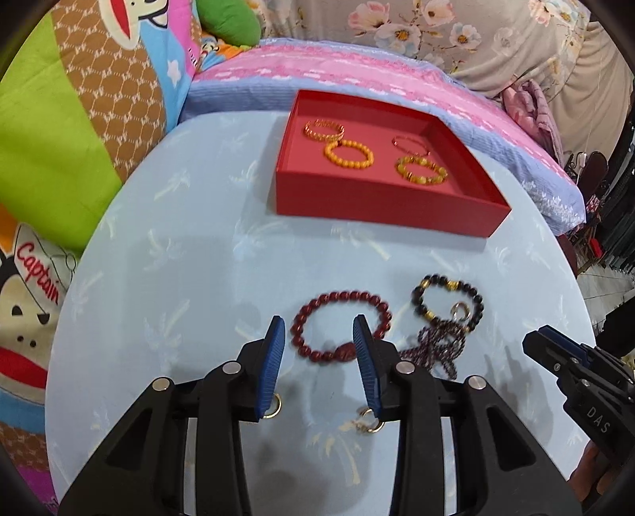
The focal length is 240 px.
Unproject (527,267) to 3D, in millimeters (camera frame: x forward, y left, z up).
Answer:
(219, -260, -12)

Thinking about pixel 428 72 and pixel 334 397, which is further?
pixel 428 72

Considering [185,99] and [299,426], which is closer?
[299,426]

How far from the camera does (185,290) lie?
0.162m

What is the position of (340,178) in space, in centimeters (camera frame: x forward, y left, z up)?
(17.9, -1.7, 6.0)

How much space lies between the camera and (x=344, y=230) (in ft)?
0.696

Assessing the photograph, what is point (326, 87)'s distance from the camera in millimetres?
371

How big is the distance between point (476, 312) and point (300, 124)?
0.331 meters

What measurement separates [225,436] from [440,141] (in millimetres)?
429

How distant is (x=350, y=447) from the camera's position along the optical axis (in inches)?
4.56

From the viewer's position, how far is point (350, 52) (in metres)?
0.719

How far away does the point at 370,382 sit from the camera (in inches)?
3.13

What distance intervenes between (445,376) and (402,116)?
377 mm

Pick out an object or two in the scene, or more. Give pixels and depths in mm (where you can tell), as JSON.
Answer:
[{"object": "red tray", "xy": [381, 206], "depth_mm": 203}, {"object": "dark red bead bracelet", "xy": [341, 295]}]

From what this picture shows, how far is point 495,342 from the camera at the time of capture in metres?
0.163

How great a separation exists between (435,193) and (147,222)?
265 mm

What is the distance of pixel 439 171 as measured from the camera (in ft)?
0.964

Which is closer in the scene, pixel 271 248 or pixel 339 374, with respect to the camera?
pixel 339 374
